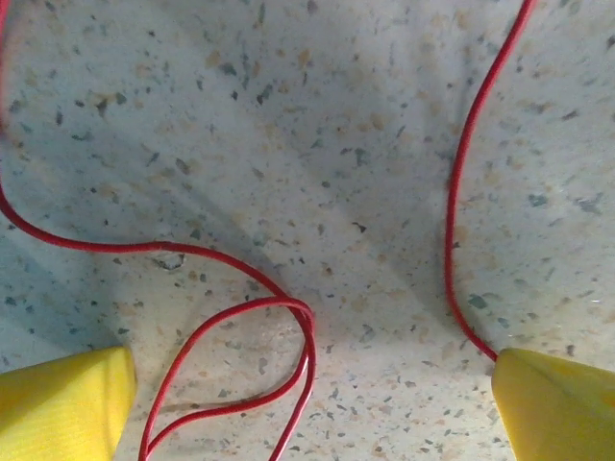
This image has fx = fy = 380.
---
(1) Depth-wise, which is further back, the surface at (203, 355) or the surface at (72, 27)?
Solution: the surface at (203, 355)
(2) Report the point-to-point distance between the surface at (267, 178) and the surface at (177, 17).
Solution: about 3.4 cm
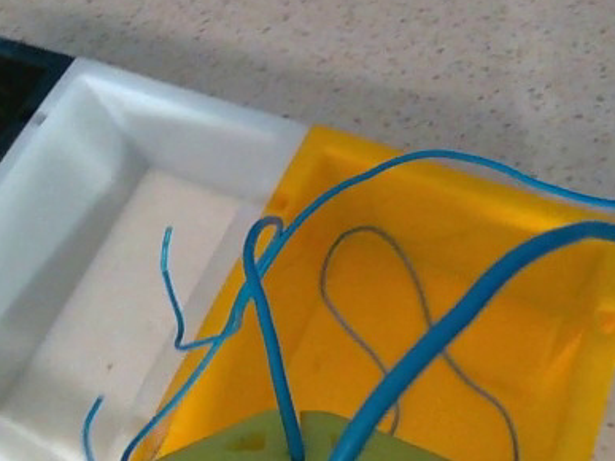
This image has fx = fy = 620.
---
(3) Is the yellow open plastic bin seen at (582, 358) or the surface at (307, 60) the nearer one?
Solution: the yellow open plastic bin seen at (582, 358)
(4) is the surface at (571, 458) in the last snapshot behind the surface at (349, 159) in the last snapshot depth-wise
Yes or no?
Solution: no
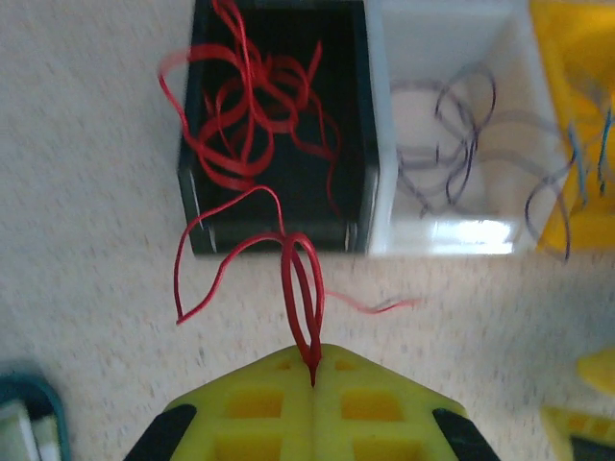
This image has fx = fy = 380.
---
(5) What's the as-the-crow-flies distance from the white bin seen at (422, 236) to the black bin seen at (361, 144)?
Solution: about 7.7 cm
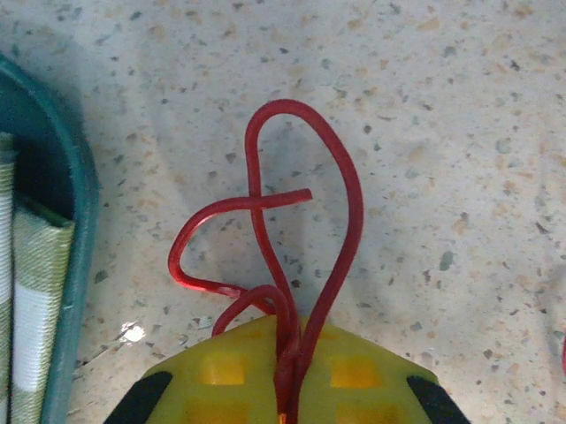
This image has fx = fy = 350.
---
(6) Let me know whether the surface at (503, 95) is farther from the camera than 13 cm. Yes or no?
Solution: no
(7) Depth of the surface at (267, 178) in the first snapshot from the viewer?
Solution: about 7.8 cm
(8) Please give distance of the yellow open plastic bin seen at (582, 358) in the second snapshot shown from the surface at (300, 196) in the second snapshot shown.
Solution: about 10.6 cm
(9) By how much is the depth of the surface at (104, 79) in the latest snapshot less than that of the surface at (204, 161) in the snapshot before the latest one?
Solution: 13.4 cm
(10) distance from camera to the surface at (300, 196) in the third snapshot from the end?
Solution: about 22.7 cm
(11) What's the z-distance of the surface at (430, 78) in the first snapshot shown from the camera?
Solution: about 7.2 cm
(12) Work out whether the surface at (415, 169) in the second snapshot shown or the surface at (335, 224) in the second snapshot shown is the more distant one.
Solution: the surface at (335, 224) in the second snapshot shown
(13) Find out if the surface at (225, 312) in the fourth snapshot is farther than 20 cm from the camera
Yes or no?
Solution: no
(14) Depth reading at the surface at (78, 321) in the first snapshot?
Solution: about 8.9 cm
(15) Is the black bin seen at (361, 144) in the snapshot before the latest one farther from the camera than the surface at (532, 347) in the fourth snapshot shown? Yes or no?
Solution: yes
